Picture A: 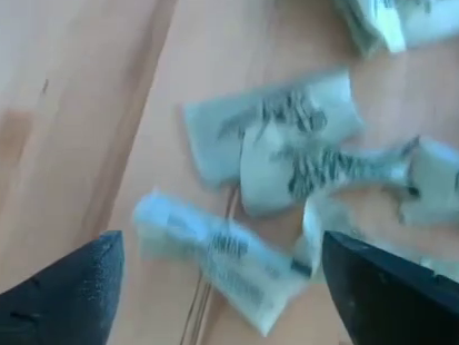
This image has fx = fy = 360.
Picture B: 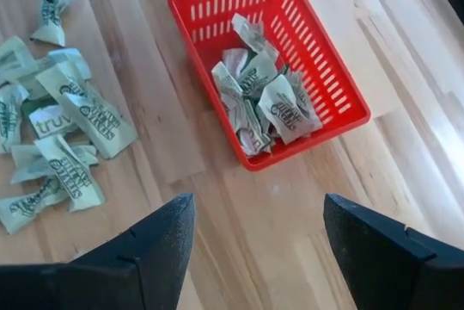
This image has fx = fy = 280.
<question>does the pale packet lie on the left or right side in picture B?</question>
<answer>Left.</answer>
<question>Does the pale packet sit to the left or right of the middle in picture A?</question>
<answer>Right.</answer>
